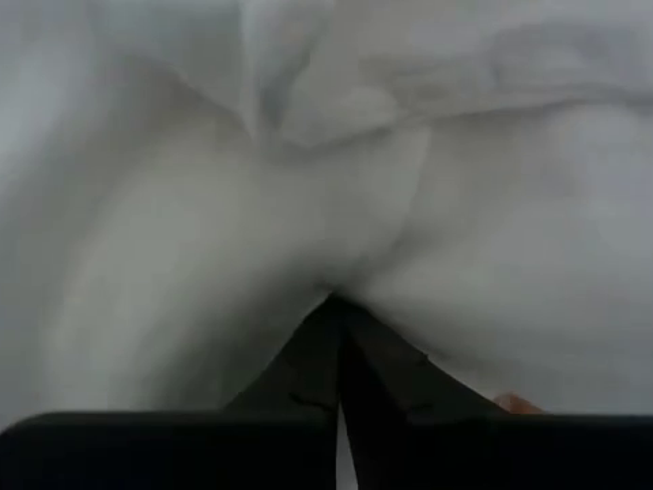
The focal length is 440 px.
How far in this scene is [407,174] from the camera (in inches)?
3.96

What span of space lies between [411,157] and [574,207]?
38 mm

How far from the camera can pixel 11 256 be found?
0.304 feet

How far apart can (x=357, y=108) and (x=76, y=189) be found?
2.53 inches

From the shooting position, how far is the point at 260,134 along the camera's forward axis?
0.097 meters

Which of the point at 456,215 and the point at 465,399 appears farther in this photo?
the point at 456,215

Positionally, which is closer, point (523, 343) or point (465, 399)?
point (465, 399)

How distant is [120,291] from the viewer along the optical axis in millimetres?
96

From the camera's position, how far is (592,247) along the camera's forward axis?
0.330ft

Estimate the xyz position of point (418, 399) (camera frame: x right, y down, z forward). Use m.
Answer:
(0.013, 0.022, 0.062)

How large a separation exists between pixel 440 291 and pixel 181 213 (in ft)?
0.199

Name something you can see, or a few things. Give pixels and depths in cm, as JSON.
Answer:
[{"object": "white shirt", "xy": [336, 278], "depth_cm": 10.4}]

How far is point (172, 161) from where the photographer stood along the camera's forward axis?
9.7cm

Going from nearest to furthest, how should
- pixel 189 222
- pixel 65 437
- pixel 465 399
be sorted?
pixel 65 437 → pixel 465 399 → pixel 189 222

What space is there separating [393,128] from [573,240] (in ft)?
0.155

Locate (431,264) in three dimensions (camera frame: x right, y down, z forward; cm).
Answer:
(2.4, 0.5, 10.2)

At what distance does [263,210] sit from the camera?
0.097 meters

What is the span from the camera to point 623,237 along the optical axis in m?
0.100
